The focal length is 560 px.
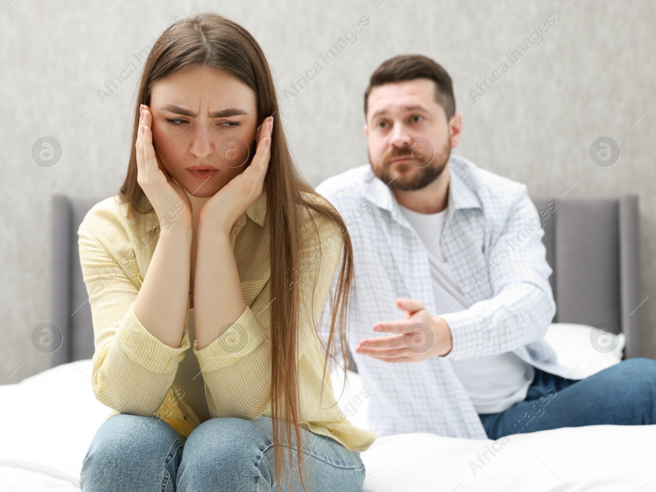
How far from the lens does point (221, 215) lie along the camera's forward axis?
35.5 inches

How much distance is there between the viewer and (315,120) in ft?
7.13

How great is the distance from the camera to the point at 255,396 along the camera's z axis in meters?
0.86

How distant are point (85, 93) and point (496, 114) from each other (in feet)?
5.15

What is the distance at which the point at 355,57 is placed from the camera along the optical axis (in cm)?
216

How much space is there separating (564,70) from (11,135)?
6.89 feet

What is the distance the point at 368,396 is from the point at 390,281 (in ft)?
0.96

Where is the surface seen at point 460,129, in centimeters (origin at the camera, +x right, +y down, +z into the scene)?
(38, -33, 161)

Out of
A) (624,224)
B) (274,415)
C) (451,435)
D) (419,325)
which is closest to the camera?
(274,415)

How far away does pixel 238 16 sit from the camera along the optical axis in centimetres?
217

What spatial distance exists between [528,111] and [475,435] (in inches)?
52.5

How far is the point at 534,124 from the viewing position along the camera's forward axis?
2.13 meters

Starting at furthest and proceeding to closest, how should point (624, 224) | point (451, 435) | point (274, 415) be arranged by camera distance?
point (624, 224)
point (451, 435)
point (274, 415)

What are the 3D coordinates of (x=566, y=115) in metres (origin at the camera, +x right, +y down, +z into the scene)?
(0.90, -0.49, 2.12)

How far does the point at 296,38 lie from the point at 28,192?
46.8 inches

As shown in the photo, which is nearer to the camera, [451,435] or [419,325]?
[419,325]

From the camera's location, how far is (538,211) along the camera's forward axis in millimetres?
2074

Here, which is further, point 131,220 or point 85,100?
point 85,100

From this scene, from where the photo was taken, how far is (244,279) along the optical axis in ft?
3.22

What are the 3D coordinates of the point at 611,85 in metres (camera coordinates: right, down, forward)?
(1.05, -0.60, 2.10)

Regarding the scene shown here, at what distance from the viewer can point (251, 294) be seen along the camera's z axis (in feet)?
3.15

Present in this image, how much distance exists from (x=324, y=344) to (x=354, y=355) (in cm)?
15

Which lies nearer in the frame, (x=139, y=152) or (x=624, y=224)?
(x=139, y=152)
